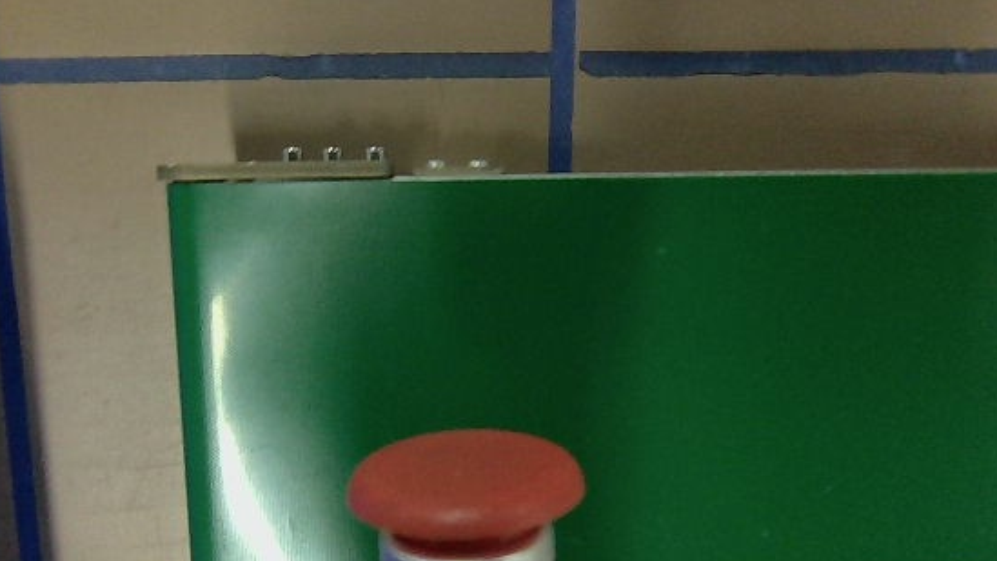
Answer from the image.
How long is the red button from one end to the other? Tell me briefly.
The physical length of the red button comes to roughly 4.1 centimeters.
Along the viewing direction, how far away is the red button? Tell me briefly.
The range from the camera to the red button is 14.1 centimeters.
